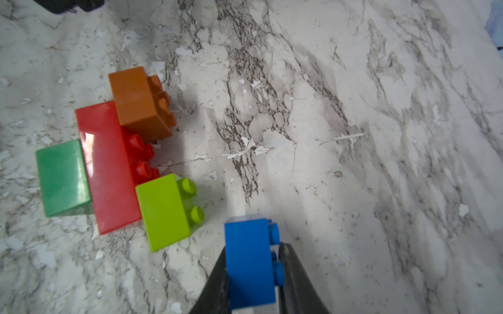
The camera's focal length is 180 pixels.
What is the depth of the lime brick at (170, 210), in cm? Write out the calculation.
Real size ≈ 3.1 cm
Opposite edges: (160, 177), (179, 240)
Size in pixels = √((179 - 160)² + (240 - 177)²) = 66 px
Distance from the camera = focal length · real size / size in pixels = 180 · 3.1 / 66 = 8.5 cm
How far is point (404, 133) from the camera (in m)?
0.160
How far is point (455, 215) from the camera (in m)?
0.147
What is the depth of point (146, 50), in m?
0.142
